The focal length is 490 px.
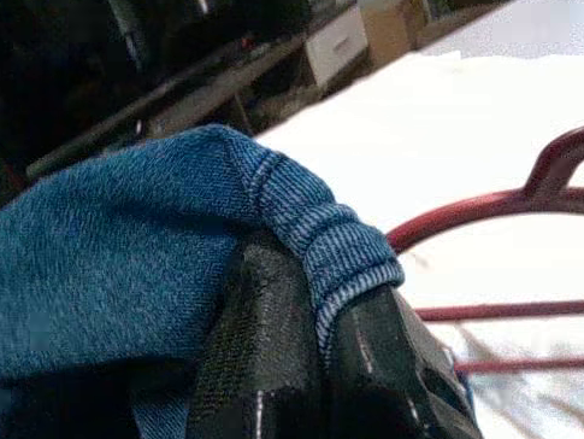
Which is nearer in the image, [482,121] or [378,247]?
[378,247]

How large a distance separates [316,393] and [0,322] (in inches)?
2.39

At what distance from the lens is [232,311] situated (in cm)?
6.9

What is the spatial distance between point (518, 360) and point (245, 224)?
8.03 inches

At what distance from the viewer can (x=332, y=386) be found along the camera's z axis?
62 mm

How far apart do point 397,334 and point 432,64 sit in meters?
0.770

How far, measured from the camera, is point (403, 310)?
6.8cm

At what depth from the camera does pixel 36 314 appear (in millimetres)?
85

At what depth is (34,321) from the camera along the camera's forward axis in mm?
85

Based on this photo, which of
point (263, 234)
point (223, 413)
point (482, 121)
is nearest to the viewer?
point (223, 413)

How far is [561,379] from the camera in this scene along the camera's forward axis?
229 mm

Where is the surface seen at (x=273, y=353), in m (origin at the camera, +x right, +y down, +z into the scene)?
(-0.002, 0.017, 0.061)

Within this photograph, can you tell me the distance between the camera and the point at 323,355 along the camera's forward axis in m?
0.066

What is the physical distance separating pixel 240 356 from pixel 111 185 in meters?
0.042

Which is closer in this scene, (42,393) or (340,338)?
(340,338)

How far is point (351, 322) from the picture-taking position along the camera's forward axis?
0.210ft

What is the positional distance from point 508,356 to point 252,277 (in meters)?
0.214

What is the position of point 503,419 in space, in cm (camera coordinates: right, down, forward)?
(9.7, 9.1, 22.9)

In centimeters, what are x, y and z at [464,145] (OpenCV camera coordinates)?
(17.9, -7.7, 51.7)

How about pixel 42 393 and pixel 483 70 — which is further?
pixel 483 70

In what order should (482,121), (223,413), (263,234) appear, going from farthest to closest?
(482,121) > (263,234) > (223,413)

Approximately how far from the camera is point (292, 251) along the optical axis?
0.258ft

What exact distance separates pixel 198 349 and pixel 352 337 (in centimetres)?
3.7
